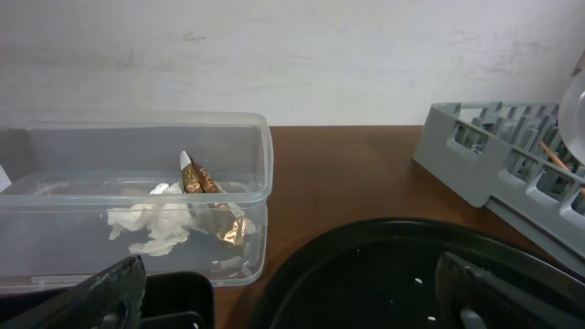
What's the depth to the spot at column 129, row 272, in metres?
0.086 metres
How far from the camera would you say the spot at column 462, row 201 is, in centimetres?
43.7 centimetres
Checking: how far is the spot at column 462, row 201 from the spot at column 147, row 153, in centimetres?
45.6 centimetres
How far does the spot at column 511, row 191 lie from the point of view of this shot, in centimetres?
37.2 centimetres
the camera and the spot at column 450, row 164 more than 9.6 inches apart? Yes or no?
yes
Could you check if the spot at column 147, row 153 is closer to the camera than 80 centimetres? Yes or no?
yes
